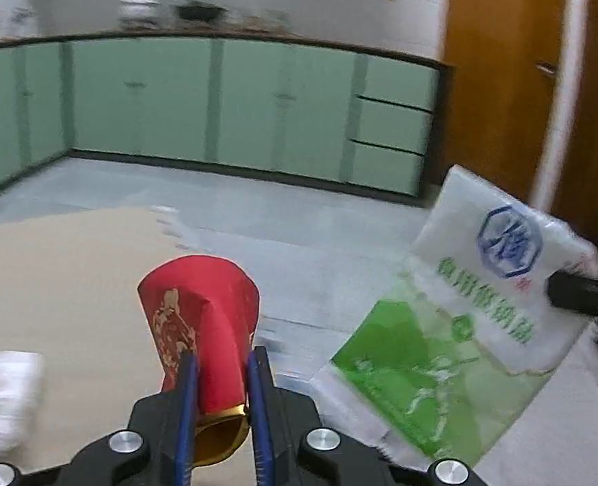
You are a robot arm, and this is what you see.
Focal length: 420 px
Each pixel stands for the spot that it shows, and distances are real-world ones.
How far is pixel column 453, row 131 from pixel column 240, row 128? Round it.
4 ft
i need the depth for pixel column 453, row 131
Round it.
8 ft
For this image, determine the depth of pixel column 421, row 153. Round it.
7 ft
